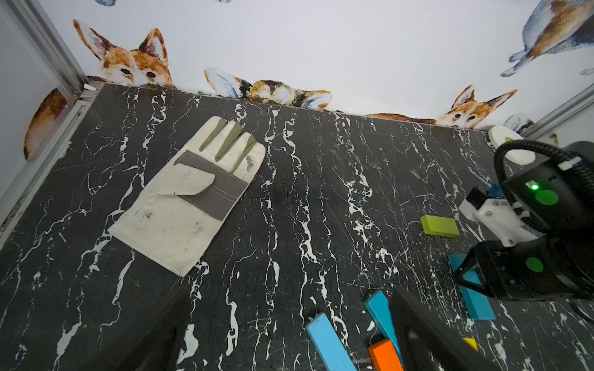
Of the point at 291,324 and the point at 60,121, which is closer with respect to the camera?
the point at 291,324

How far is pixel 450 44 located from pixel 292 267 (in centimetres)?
51.0

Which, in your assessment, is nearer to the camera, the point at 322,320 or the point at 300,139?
the point at 322,320

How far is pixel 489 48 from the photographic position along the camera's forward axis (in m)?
0.431

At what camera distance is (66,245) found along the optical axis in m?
0.266

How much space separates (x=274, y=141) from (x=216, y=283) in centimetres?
25.8

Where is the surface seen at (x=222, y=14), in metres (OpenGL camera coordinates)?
(-0.120, 0.273, -0.364)

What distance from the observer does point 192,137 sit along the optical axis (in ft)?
1.247

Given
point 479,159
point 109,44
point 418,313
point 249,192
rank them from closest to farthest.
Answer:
point 418,313, point 249,192, point 109,44, point 479,159

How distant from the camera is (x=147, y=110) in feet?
1.311

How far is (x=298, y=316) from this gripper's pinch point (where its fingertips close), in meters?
0.216

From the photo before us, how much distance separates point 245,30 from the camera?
1.263 feet

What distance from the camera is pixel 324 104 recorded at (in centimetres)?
51.9

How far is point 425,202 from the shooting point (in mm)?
417

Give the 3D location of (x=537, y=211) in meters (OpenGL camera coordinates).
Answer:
(0.255, -0.030, -0.214)

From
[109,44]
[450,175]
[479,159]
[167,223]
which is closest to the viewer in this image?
[167,223]

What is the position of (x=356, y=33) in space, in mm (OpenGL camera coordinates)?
(127, 264, -398)

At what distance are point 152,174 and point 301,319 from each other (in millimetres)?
305

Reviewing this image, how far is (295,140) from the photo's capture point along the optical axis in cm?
43.2

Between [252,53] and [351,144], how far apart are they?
0.270 m

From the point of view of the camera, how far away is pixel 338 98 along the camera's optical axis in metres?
0.507

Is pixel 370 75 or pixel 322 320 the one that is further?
pixel 370 75

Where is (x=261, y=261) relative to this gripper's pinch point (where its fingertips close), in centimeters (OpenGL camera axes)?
(-4.3, -5.9, -20.6)

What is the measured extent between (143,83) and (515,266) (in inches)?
27.34

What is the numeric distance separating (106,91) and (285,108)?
35.4 centimetres

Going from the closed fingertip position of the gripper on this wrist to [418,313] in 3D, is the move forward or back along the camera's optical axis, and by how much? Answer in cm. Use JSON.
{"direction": "back", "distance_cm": 2.0}

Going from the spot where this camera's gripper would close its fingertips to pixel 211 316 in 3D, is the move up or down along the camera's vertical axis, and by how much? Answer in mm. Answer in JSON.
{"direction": "down", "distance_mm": 108}
